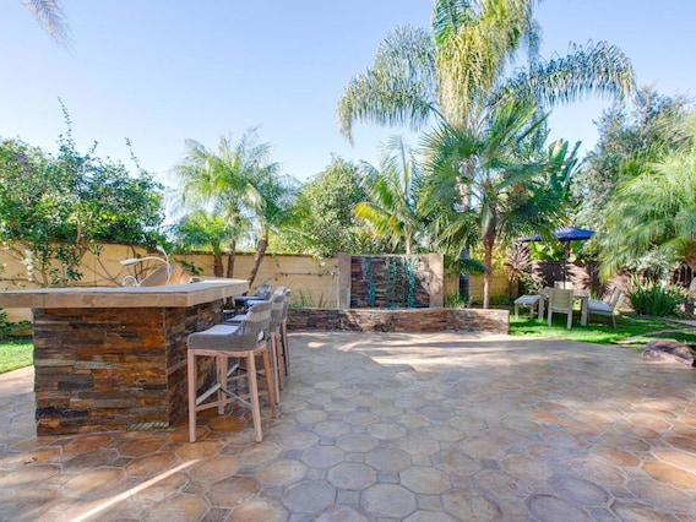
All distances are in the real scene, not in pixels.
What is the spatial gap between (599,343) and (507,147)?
4.10m

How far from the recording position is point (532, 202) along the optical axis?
692 cm

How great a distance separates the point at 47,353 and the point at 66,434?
65 cm

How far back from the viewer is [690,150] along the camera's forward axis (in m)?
4.50

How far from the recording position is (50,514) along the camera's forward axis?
1734 mm

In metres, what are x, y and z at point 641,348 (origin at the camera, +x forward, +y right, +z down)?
(5.88, 5.01, 1.49)

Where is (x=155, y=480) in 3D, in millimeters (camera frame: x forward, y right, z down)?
(2042, -1172, 1336)

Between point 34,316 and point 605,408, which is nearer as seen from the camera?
point 34,316

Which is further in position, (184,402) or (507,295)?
(507,295)

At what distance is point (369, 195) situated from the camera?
9849 millimetres

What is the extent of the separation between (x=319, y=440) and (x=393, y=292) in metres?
5.37

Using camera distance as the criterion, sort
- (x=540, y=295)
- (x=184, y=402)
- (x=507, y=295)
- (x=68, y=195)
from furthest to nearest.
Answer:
(x=507, y=295), (x=540, y=295), (x=68, y=195), (x=184, y=402)

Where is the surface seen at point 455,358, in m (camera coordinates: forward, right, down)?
(5.12, 1.61, 1.46)

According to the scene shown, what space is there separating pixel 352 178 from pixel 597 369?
9621 mm

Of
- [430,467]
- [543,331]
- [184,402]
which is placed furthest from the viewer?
[543,331]

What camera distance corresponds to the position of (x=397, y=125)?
370 inches

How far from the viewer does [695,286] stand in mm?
9231

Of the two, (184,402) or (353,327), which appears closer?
(184,402)

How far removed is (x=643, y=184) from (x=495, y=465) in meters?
4.40

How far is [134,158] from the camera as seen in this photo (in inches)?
284

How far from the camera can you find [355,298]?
25.3 ft

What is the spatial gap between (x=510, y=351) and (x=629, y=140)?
26.9 ft

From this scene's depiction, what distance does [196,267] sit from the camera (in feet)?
27.6
